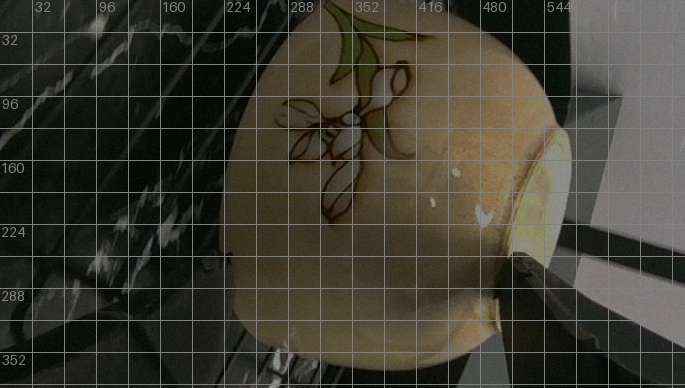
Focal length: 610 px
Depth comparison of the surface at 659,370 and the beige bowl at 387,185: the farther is the beige bowl at 387,185.
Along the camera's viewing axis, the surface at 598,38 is 44.9 centimeters out.
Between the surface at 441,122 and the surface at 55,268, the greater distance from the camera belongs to the surface at 55,268.
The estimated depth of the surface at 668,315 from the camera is 63.5 centimeters.
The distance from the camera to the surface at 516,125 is 13.9 centimeters.
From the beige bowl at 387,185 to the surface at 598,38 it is 38.5 centimeters.
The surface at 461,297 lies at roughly 14.1 centimeters from the camera.
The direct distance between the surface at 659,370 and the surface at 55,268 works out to 13.6 centimeters.
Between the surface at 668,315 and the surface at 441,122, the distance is 62.1 centimeters.
